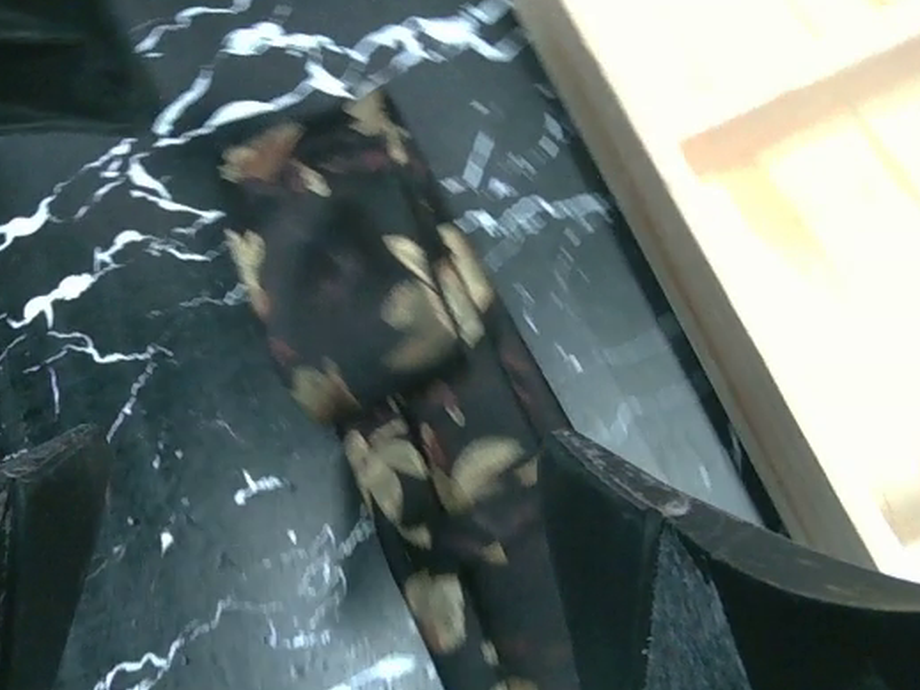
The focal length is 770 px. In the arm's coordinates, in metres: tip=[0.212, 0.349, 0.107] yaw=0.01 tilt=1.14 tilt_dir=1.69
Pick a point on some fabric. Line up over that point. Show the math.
Fabric: at (406, 368)
Going straight down, the gripper lands at: (398, 482)
Error right in the picture ≈ 0.010 m
Error up in the picture ≈ 0.026 m
Picture right, in the arm's axes = (cos(yaw), sin(yaw)) = (cos(0.01), sin(0.01)) = (1.000, 0.010)
Picture up, in the arm's axes = (-sin(yaw), cos(yaw)) = (-0.010, 1.000)
Move = error right · picture right + error up · picture up = 0.010 · (1.000, 0.010) + 0.026 · (-0.010, 1.000) = (0.010, 0.026) m
Target = tip + move = (0.212, 0.349) + (0.010, 0.026) = (0.222, 0.375) m
Length of the move = √(0.010² + 0.026²) = 0.028 m
Lined up to begin with (within 0.02 m)? 0.028 ≥ 0.02, so no
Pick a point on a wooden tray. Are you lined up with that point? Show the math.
Wooden tray: at (830, 78)
Going straight down, the gripper lands at: (398, 482)
Error right in the picture ≈ 0.120 m
Error up in the picture ≈ 0.094 m
Picture right, in the arm's axes = (cos(yaw), sin(yaw)) = (cos(0.01), sin(0.01)) = (1.000, 0.010)
Picture up, in the arm's axes = (-sin(yaw), cos(yaw)) = (-0.010, 1.000)
Move = error right · picture right + error up · picture up = 0.120 · (1.000, 0.010) + 0.094 · (-0.010, 1.000) = (0.119, 0.095) m
Target = tip + move = (0.212, 0.349) + (0.119, 0.095) = (0.331, 0.444) m
Length of the move = √(0.119² + 0.095²) = 0.152 m
Lined up (within 0.02 m)? 0.152 ≥ 0.02, so no
